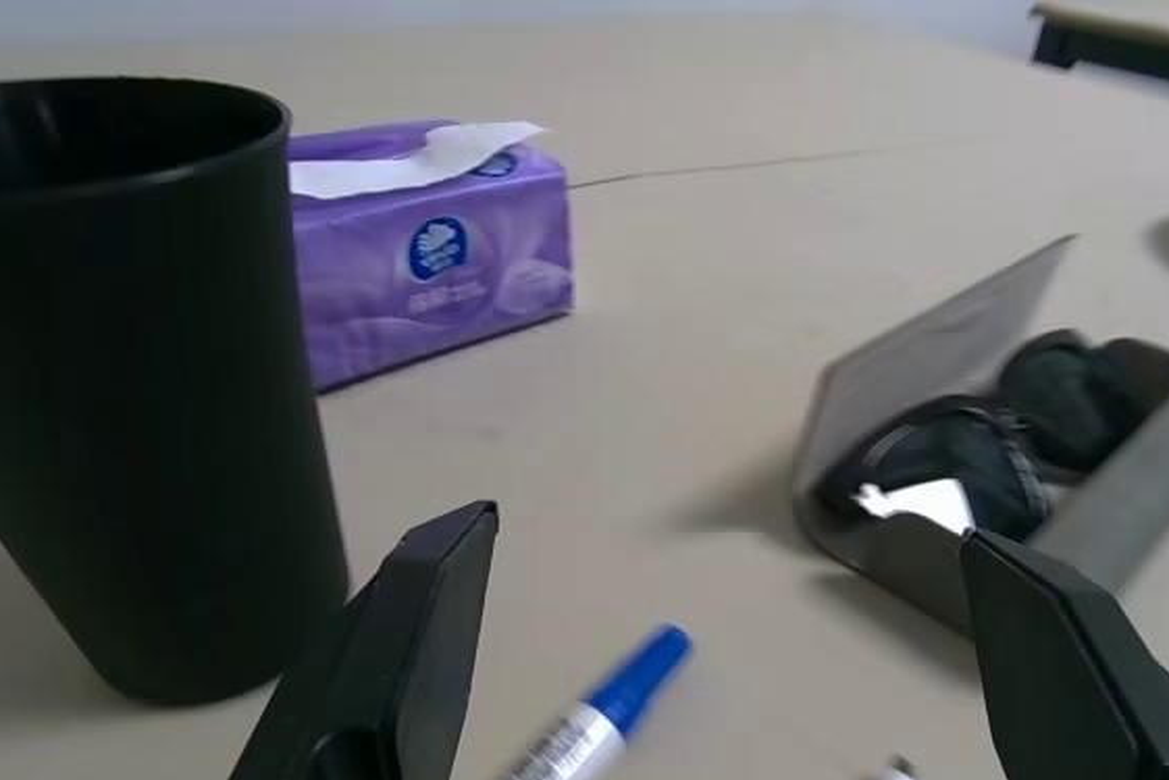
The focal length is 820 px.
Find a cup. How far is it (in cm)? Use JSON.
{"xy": [167, 504], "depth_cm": 15.3}
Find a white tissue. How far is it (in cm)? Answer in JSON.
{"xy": [454, 150], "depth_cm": 30.5}
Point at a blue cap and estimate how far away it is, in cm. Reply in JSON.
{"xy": [625, 695], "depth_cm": 18.8}
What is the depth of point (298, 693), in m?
0.08
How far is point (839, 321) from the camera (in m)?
0.35
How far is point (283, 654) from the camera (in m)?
0.20
